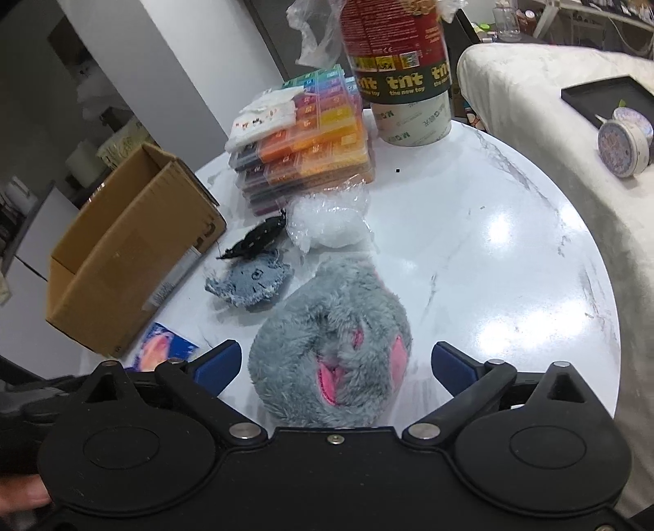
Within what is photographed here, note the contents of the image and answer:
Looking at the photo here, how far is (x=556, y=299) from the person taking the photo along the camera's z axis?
0.163 meters

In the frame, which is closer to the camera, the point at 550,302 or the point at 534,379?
the point at 534,379

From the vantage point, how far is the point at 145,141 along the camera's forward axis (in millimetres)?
848

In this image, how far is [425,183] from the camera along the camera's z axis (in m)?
0.254

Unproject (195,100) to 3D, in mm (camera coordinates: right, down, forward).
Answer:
(-422, -509, 742)

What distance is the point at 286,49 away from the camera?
135.9cm

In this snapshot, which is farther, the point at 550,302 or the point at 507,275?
the point at 507,275

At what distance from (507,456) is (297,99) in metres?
0.344

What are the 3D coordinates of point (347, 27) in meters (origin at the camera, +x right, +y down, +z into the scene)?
(0.010, -0.204, 0.196)

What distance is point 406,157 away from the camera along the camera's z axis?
11.03 inches

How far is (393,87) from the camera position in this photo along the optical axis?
233mm

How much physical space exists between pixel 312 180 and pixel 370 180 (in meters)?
0.053

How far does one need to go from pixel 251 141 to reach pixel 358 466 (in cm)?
28.4

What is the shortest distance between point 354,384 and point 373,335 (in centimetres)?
2.3

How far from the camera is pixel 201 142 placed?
2.860 ft

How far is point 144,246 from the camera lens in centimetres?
23.3

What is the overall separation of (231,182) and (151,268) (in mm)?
163

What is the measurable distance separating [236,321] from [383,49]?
0.848 feet

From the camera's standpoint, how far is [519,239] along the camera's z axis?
19.5 cm

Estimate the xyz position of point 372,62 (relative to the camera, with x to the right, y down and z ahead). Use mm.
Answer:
(32, -180, 218)

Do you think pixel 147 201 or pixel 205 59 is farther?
pixel 205 59

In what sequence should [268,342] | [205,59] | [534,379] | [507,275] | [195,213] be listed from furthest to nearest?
[205,59], [195,213], [507,275], [268,342], [534,379]

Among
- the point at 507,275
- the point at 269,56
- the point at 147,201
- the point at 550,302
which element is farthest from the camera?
the point at 269,56
